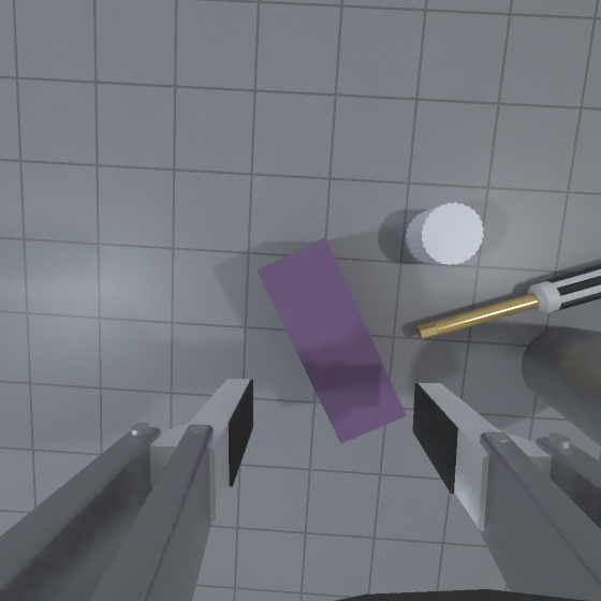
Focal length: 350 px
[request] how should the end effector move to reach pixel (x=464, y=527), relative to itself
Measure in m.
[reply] 0.094 m right, 0.119 m down and 0.088 m forward
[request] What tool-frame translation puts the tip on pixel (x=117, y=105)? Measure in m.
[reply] 0.122 m left, 0.148 m up and 0.079 m forward
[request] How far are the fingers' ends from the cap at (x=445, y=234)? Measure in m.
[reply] about 0.106 m
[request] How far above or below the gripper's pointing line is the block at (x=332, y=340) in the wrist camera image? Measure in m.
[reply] 0.020 m up
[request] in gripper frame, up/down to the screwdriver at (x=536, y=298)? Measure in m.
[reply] 0.036 m up
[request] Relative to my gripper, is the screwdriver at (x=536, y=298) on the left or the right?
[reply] right
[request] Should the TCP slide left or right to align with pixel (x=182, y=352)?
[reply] left
